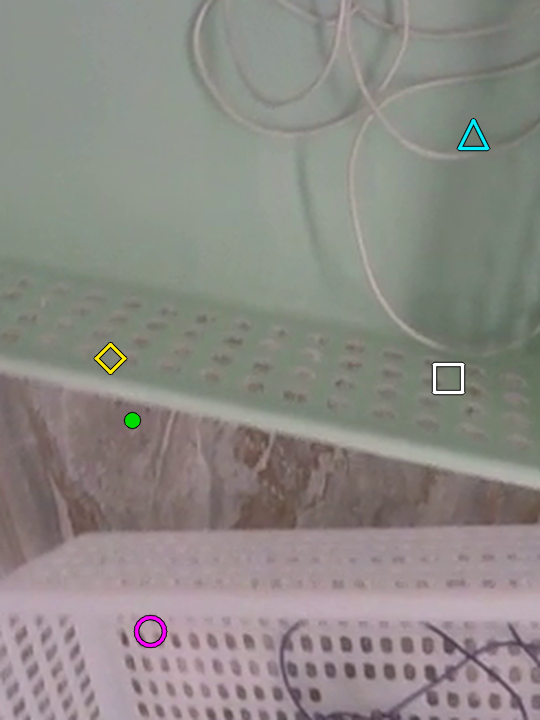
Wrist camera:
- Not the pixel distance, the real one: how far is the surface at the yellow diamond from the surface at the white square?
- 11.9 centimeters
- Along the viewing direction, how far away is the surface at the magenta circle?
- 41.7 centimeters
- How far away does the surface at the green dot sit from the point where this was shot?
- 38.2 centimeters
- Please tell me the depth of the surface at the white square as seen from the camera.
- 30.8 centimeters
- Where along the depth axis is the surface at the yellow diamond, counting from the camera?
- 29.3 centimeters
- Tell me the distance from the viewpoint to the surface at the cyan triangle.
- 30.7 centimeters
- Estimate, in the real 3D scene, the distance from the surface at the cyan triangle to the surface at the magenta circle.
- 27.3 centimeters
